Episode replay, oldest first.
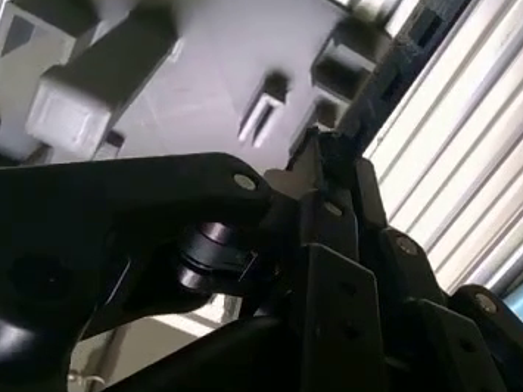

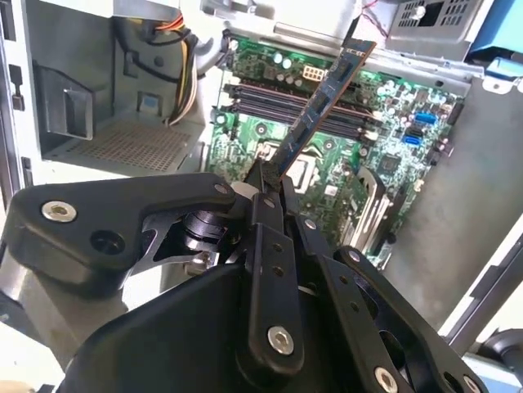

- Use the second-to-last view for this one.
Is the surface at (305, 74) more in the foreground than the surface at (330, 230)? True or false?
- false
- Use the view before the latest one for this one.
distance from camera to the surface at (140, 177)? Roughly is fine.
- 0.10 m
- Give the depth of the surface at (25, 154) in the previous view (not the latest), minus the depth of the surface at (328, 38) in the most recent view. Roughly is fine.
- 0.09 m
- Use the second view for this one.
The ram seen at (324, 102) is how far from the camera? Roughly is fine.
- 0.14 m
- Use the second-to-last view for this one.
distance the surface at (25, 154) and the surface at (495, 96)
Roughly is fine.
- 0.31 m
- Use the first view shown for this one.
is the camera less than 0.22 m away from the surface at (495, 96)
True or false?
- false
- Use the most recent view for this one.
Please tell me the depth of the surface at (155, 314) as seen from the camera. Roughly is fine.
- 0.06 m
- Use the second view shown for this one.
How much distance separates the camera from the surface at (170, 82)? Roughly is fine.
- 0.33 m
